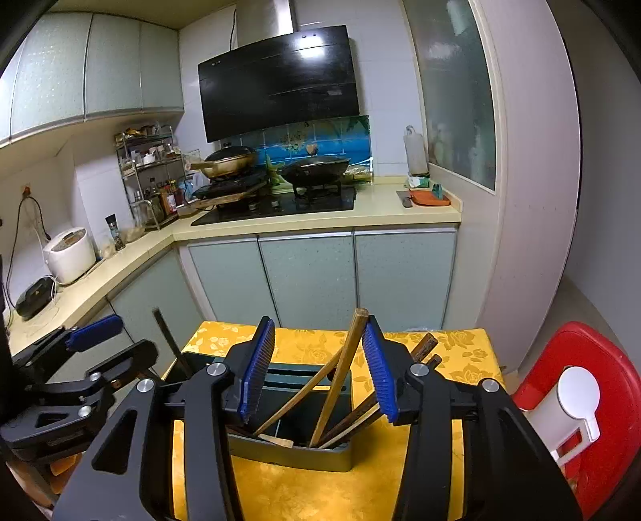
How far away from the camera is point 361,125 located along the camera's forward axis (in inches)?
45.09

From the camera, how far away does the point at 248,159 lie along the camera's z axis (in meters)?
1.046

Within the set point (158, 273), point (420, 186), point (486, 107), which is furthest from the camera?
point (420, 186)

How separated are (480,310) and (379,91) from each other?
3.718ft

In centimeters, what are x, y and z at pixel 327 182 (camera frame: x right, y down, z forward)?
(4.1, -35.2, 103.5)

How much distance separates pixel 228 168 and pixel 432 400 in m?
1.142

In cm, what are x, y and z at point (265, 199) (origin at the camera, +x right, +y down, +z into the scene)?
(-26.8, -32.3, 120.4)

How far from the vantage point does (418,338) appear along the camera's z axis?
1.446ft

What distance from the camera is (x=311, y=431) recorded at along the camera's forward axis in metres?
0.249

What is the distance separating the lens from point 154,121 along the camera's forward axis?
1.056m

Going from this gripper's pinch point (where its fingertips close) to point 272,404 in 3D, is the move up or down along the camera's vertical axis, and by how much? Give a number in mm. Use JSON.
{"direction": "down", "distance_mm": 113}

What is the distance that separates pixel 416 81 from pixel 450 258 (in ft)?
3.112

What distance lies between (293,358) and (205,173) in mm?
985

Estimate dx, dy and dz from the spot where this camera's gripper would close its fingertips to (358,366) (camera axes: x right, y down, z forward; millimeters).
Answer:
(72, 148, 282)

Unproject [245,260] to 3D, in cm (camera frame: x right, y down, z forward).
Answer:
(-29.6, -1.0, 98.4)

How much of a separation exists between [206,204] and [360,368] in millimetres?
912

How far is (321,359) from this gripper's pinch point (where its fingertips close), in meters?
0.339

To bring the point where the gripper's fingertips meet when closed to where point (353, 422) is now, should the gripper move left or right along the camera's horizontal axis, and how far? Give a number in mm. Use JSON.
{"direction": "right", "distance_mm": 34}

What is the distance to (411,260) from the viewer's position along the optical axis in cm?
86.4

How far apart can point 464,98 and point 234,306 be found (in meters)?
1.267

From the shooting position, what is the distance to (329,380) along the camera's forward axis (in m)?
0.215

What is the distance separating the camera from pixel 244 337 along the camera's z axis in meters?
0.515

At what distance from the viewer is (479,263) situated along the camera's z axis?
0.619m

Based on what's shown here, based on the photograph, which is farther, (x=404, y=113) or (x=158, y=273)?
(x=404, y=113)

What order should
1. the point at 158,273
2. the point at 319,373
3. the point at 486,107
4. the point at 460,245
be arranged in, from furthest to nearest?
the point at 158,273, the point at 460,245, the point at 486,107, the point at 319,373

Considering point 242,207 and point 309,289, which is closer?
point 309,289
